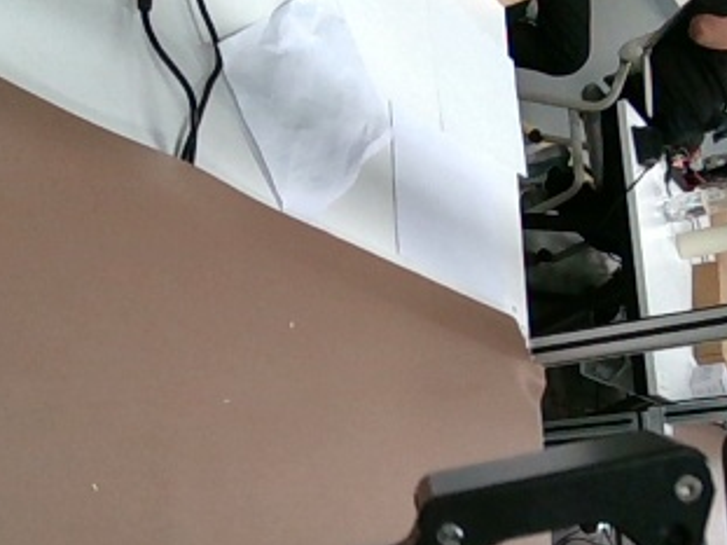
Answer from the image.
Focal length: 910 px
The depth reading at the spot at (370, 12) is 1.144 metres.
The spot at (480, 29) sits 1.420 metres from the camera.
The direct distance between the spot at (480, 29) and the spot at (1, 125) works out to 0.928 metres.
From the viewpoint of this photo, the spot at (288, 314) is 0.880 metres away.
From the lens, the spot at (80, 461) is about 0.638 metres away.
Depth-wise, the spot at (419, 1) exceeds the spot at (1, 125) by 0.623 metres.
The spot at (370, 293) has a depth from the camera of 1.012 metres.
